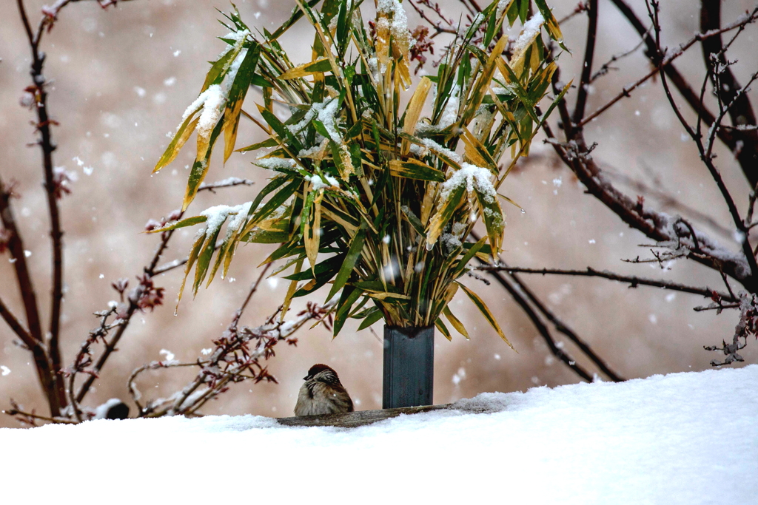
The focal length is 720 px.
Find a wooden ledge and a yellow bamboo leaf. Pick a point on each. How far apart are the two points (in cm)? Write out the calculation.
Wooden ledge: at (358, 417), depth ≈ 113.9 cm
Yellow bamboo leaf: at (414, 112), depth ≈ 104.2 cm
Offset across the image ≈ 47.1 cm
Depth offset = 113.9 - 104.2 = 9.7 cm
Distance = √(offset across the image² + depth offset²) = √(47.1² + 9.7²) = 48.1 cm
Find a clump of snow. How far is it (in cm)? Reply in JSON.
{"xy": [470, 182], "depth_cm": 100.4}
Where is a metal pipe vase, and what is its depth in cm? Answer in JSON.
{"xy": [408, 367], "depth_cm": 115.0}
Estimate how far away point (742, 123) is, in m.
1.706
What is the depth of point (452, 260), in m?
1.131
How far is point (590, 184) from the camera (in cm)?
163.1
